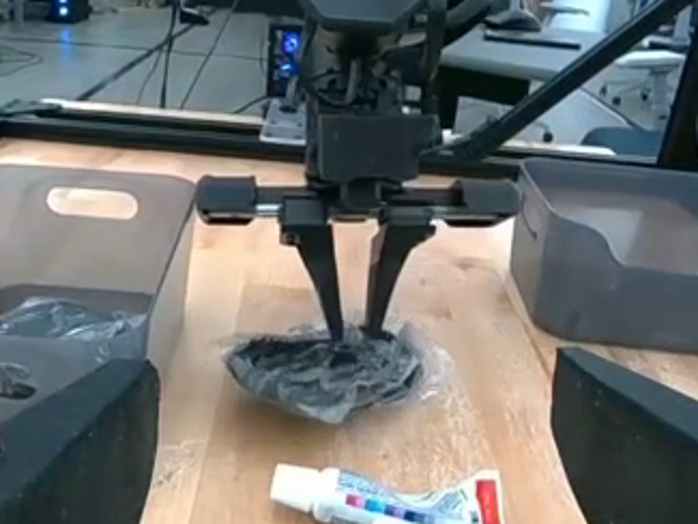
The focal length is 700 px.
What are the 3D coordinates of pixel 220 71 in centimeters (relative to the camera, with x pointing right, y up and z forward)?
(-65.6, 95.9, 344.9)

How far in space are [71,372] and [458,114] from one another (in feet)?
3.433

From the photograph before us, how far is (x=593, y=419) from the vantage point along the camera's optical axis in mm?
96

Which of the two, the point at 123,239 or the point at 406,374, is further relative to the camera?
the point at 123,239

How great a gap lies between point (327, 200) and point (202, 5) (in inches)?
41.68

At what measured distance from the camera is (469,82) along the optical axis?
115.3cm

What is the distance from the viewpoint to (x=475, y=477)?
12.80 inches

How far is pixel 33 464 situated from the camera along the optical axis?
2.58 inches

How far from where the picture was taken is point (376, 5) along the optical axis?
1.047 ft

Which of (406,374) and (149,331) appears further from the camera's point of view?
(406,374)

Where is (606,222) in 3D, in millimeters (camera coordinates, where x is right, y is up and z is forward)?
(200, 31, 564)

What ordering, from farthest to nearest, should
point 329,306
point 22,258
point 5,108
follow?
1. point 5,108
2. point 22,258
3. point 329,306

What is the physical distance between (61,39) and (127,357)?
4.524 metres

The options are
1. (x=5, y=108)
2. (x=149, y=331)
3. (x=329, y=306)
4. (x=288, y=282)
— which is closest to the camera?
(x=149, y=331)

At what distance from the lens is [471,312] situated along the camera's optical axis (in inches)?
19.66

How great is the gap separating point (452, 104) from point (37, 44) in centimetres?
372.9

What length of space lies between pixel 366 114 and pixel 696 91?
525 millimetres

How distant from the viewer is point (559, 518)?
13.08 inches

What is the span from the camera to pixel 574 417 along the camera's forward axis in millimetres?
102

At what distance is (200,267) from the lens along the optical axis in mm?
518

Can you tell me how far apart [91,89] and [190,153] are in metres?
2.774

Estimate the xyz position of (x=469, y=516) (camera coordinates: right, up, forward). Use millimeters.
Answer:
(50, -109, 303)

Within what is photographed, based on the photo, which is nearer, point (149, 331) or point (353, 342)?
point (149, 331)
